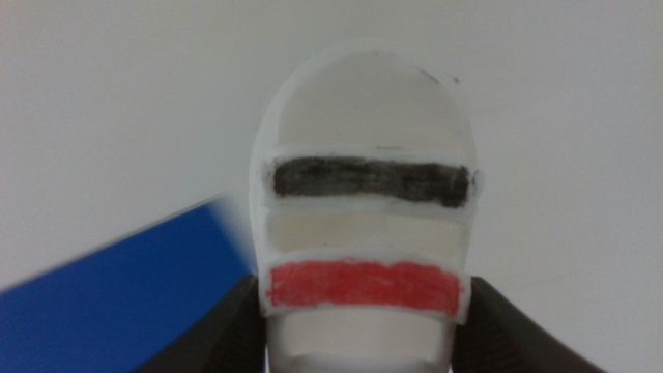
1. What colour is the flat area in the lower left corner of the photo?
Dark blue
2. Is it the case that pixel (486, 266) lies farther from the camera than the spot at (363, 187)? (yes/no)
yes
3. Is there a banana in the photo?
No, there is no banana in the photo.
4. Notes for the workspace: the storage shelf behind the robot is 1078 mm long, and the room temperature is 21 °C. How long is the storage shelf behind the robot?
The storage shelf behind the robot is 1078 mm long.
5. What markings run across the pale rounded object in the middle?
It has a dark band and a red band running across it.
